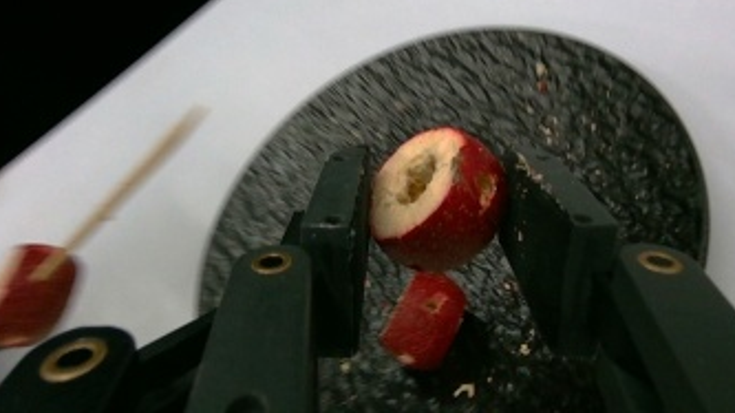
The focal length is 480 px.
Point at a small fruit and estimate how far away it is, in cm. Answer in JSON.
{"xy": [438, 184], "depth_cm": 8.7}
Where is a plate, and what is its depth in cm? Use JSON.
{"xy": [526, 87], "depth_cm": 22.0}
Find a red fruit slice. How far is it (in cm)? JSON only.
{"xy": [20, 305], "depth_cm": 14.4}
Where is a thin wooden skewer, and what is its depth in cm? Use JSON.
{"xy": [186, 124], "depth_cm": 37.1}
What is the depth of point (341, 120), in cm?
26.1
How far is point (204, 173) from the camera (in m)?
0.318
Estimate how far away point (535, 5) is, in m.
0.280
